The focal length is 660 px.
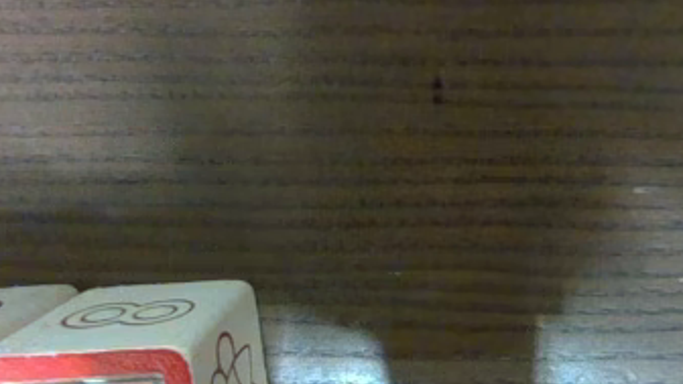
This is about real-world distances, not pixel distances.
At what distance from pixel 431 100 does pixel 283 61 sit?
25 millimetres

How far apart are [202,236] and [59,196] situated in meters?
0.025

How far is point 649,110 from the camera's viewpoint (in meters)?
0.102

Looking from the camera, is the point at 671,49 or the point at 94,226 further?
the point at 94,226

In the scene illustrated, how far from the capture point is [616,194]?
0.105 meters

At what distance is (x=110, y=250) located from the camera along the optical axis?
0.121m

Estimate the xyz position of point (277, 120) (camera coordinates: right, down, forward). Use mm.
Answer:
(-10, -12, 113)

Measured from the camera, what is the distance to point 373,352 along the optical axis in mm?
117

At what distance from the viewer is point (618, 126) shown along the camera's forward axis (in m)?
0.104

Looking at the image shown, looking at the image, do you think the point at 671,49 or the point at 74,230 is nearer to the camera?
the point at 671,49

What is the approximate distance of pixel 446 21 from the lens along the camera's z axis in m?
0.106

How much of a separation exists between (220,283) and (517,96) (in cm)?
5.9

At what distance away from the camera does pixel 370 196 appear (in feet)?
0.368

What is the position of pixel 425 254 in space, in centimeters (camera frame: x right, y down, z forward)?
(1.5, 1.1, 11.2)

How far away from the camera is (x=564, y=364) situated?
0.112 m

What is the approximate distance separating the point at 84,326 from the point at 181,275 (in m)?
0.021

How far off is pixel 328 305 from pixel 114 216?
0.039 meters

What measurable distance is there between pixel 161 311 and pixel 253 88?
1.50 inches

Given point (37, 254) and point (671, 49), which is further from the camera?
point (37, 254)

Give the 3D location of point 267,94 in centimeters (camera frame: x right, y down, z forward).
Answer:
(-1.2, -1.6, 11.2)

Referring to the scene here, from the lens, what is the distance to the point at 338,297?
11.6 cm
